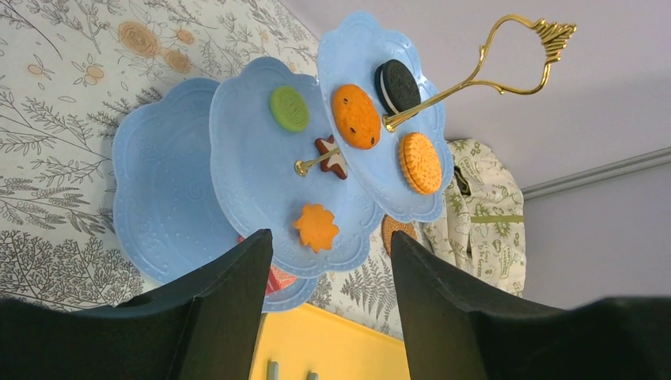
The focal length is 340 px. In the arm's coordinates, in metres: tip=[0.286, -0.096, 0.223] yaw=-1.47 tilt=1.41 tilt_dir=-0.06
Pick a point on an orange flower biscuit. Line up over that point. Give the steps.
Orange flower biscuit: pixel (316, 227)
Going straight down, the gripper lands at: (150, 296)
Offset right in the image ~ 0.082 m
Offset up in the image ~ 0.054 m
Image right, in the arm's axes = (cos(yaw), sin(yaw)) = (cos(-1.47), sin(-1.47)) = (0.101, -0.995)
Image up, in the arm's axes = (-sin(yaw), cos(yaw)) = (0.995, 0.101)
Move = offset right * image right + offset up * image up = 0.082 * (0.101, -0.995) + 0.054 * (0.995, 0.101) = (0.062, -0.076) m
Goal = tip + move = (0.286, -0.096) + (0.062, -0.076) = (0.348, -0.172) m
Distance to move = sqrt(0.062**2 + (-0.076)**2) = 0.098 m
Already lined up (within 0.02 m)? 0.098 >= 0.02, so no
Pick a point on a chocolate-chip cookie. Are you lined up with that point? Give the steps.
Chocolate-chip cookie: pixel (354, 116)
Going straight down, the gripper lands at: (150, 296)
Offset right in the image ~ 0.028 m
Offset up in the image ~ 0.089 m
Image right, in the arm's axes = (cos(yaw), sin(yaw)) = (cos(-1.47), sin(-1.47)) = (0.101, -0.995)
Image up, in the arm's axes = (-sin(yaw), cos(yaw)) = (0.995, 0.101)
Move = offset right * image right + offset up * image up = 0.028 * (0.101, -0.995) + 0.089 * (0.995, 0.101) = (0.091, -0.019) m
Goal = tip + move = (0.286, -0.096) + (0.091, -0.019) = (0.377, -0.115) m
Distance to move = sqrt(0.091**2 + (-0.019)**2) = 0.093 m
Lined up (within 0.02 m)? 0.093 >= 0.02, so no
